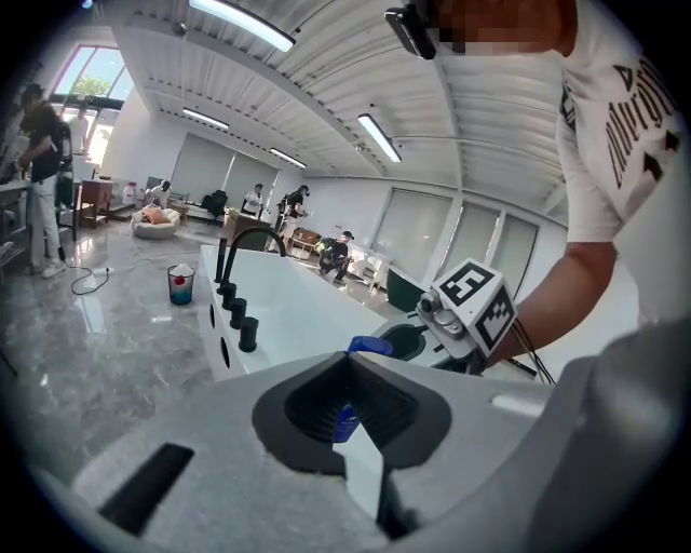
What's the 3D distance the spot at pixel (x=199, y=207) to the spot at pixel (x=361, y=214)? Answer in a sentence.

Taking depth into account, the spot at pixel (x=199, y=207) and the spot at pixel (x=361, y=214) are 16.6 feet apart.

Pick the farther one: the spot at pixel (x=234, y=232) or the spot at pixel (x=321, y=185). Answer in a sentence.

Of the spot at pixel (x=234, y=232) and the spot at pixel (x=321, y=185), the one farther from the camera is the spot at pixel (x=321, y=185).

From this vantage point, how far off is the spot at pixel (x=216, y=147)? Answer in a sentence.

In camera coordinates, the spot at pixel (x=216, y=147) has a depth of 11.2 feet.

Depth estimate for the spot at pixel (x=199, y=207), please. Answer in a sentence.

From the viewpoint of this photo, the spot at pixel (x=199, y=207) is 12.7 feet away.

